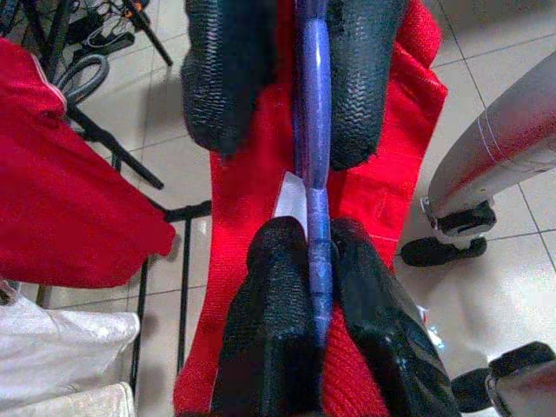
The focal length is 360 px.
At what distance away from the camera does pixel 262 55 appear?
87mm

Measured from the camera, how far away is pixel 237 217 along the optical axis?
0.120m

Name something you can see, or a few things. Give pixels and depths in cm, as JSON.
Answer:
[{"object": "white tag", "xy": [290, 195], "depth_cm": 11.4}]

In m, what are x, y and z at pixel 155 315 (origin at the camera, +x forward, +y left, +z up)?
(0.975, 0.344, -0.297)

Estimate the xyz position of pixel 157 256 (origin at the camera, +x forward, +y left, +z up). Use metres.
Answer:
(1.048, 0.364, -0.144)

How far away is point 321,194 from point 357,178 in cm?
6.2

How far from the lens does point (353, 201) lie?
0.133 metres

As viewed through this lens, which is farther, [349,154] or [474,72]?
[474,72]

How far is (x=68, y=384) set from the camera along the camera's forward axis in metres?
0.639

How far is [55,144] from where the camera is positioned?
0.606 m

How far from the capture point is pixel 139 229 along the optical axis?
81.5 cm

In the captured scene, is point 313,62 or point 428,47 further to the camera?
point 428,47

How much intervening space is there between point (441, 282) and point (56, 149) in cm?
81.7

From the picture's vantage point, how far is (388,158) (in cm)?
13.3

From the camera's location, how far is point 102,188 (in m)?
0.708

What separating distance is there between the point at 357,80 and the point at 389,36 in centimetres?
1.4

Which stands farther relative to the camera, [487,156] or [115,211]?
[115,211]

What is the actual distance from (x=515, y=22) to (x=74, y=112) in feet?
3.846
